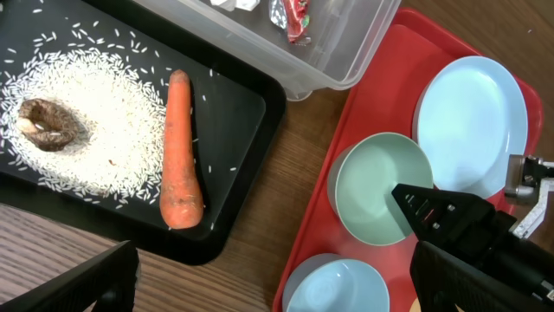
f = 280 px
> What's the camera's distance to the point at (77, 111)?
A) 2228 mm
B) 1074 mm
C) 518 mm
D) 250 mm
D)
> The point at (317, 247) and the point at (433, 269): which one is nearer to the camera?
A) the point at (317, 247)
B) the point at (433, 269)
B)
> Compute the norm of the vector from the point at (511, 81) to the point at (533, 191).
A) 125 mm
B) 208 mm
C) 344 mm
D) 76 mm
B)
